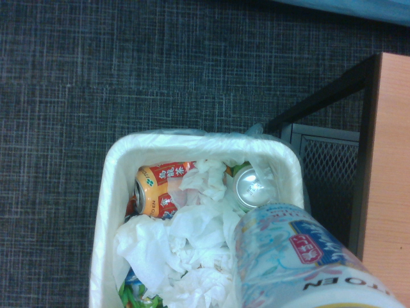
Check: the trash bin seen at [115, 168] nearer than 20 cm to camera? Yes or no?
no
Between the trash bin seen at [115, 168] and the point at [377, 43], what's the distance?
60.5 cm
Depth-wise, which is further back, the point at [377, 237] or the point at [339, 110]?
the point at [339, 110]
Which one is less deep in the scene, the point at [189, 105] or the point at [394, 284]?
the point at [394, 284]
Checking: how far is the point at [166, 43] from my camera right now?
72.8 cm
